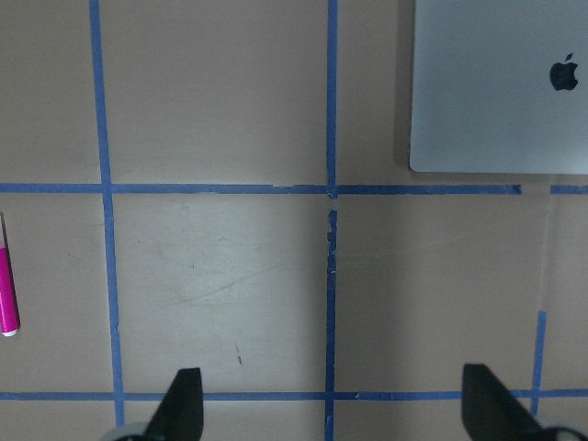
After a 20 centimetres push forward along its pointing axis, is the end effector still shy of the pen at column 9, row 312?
yes

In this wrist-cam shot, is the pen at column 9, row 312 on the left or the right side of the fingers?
left

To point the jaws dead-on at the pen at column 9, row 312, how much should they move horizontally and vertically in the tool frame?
32.5 centimetres to the left; 7.3 centimetres down

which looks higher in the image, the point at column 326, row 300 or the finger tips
the point at column 326, row 300

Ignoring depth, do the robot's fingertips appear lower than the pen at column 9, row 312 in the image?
yes

